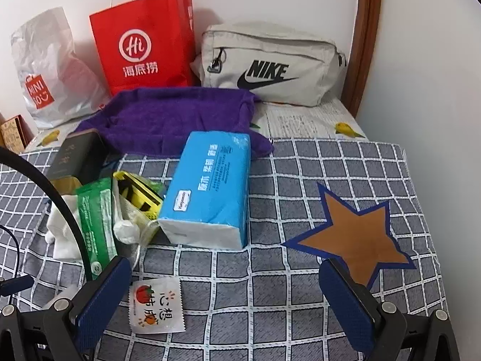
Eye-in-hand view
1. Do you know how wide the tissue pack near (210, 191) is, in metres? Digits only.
0.091
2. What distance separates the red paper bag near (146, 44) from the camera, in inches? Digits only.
15.6
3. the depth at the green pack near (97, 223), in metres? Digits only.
0.226
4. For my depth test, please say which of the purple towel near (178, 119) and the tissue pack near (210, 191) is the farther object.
purple towel
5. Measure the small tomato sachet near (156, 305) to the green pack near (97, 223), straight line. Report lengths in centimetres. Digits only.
11.6
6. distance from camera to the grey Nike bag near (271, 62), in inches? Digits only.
16.6
